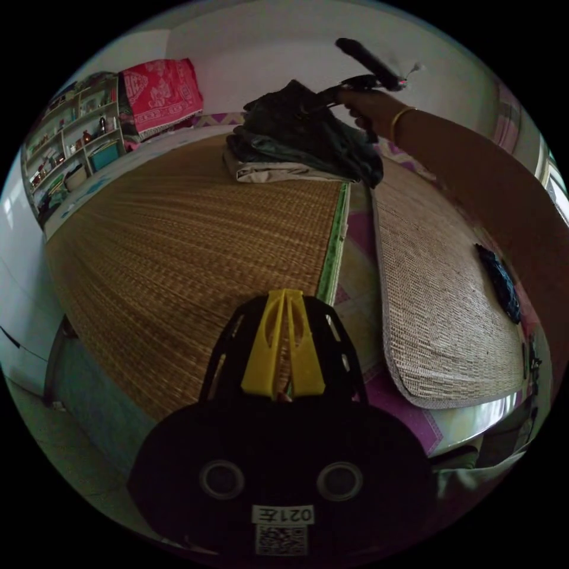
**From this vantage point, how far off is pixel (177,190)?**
0.389 meters

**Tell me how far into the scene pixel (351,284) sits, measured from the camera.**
0.309 meters

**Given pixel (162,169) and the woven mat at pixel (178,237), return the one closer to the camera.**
the woven mat at pixel (178,237)

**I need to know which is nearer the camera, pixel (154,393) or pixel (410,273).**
pixel (154,393)

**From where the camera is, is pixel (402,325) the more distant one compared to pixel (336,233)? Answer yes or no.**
no

